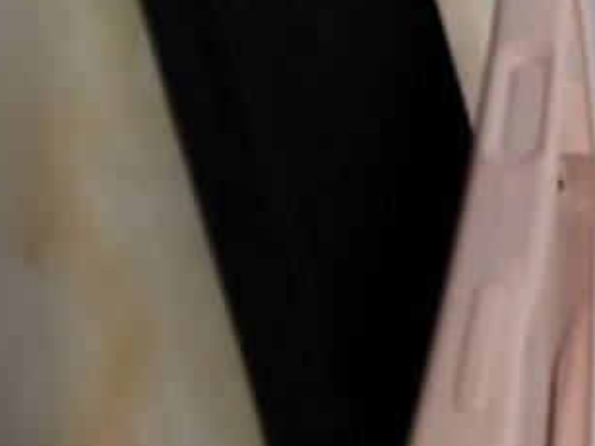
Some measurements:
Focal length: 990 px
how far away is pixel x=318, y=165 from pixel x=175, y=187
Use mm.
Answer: 26 mm
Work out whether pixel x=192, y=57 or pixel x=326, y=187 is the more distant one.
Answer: Pixel x=326, y=187
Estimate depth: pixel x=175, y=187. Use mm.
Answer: 122 mm
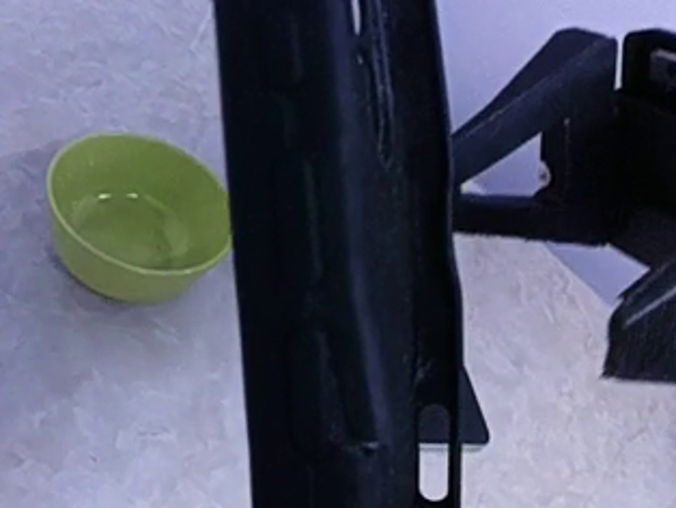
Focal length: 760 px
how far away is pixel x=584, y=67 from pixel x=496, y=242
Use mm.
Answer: 467 mm
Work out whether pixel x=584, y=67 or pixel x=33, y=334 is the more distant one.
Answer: Pixel x=33, y=334
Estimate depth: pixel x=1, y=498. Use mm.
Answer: 312 mm
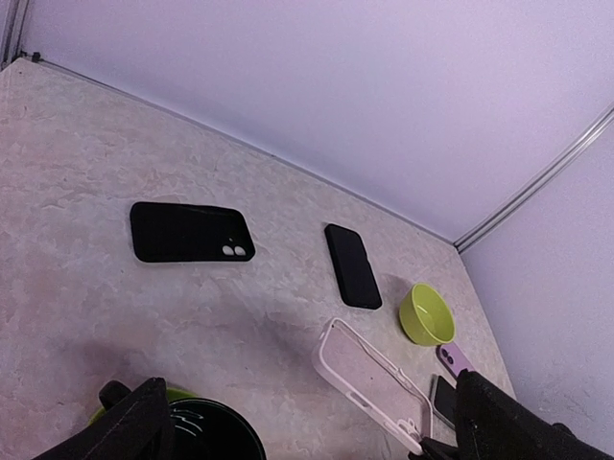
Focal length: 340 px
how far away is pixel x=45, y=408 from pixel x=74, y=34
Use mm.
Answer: 525 mm
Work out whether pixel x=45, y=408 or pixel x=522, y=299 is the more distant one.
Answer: Pixel x=522, y=299
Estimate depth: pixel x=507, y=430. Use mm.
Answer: 61 mm
